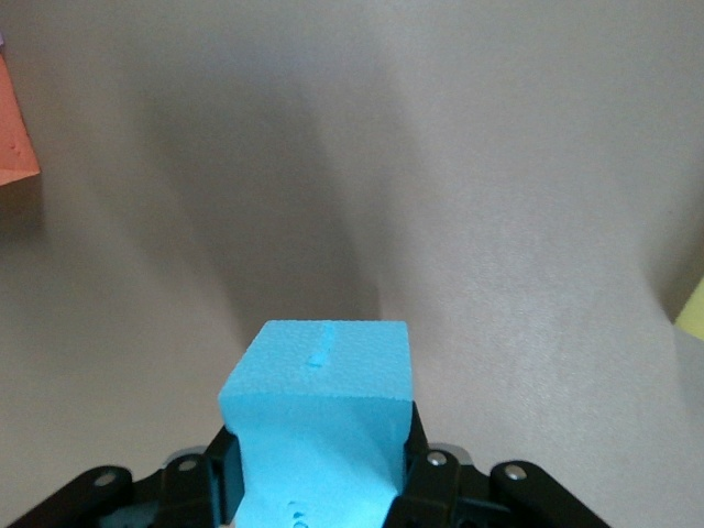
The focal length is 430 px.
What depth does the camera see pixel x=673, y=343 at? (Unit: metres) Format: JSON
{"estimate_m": 0.199}
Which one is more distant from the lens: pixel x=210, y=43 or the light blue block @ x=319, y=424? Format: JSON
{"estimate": "pixel x=210, y=43"}
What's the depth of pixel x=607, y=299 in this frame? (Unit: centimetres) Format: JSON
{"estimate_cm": 20.0}
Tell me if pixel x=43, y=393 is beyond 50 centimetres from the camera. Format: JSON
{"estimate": false}
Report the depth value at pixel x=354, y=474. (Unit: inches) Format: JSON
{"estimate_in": 4.9}
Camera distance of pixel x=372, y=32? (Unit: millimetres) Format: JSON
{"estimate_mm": 193}
